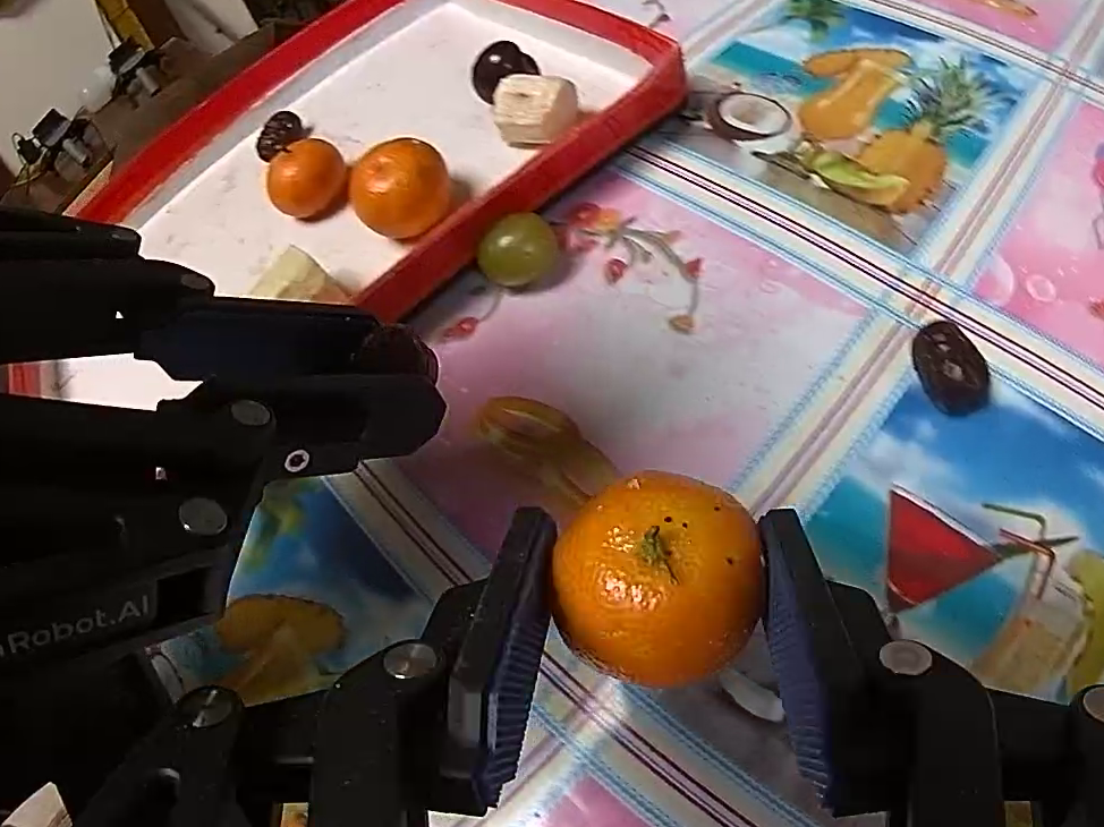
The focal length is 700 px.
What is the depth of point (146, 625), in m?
0.066
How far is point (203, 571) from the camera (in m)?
0.076
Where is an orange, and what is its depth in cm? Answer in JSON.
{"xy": [657, 577], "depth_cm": 9.9}
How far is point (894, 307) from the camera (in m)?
0.204
